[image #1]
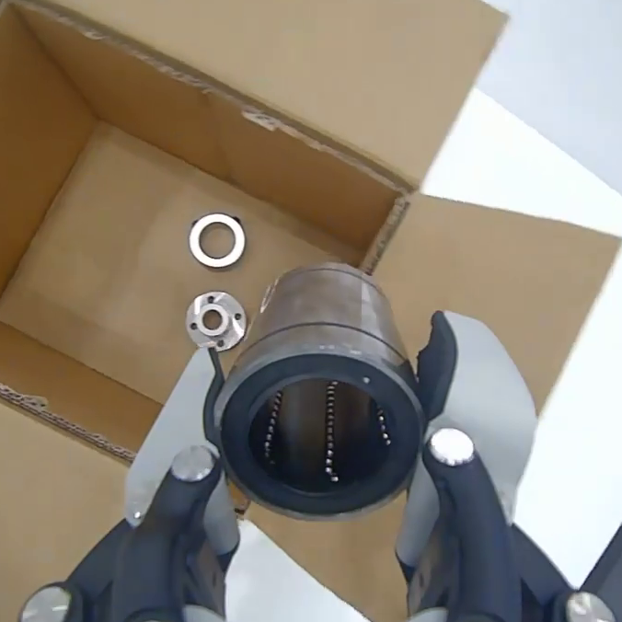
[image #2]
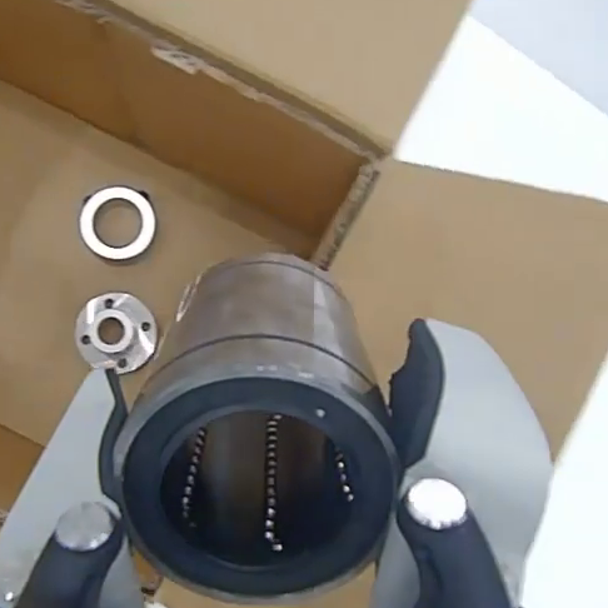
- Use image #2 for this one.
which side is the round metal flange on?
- Left.
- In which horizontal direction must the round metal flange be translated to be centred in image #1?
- Right.
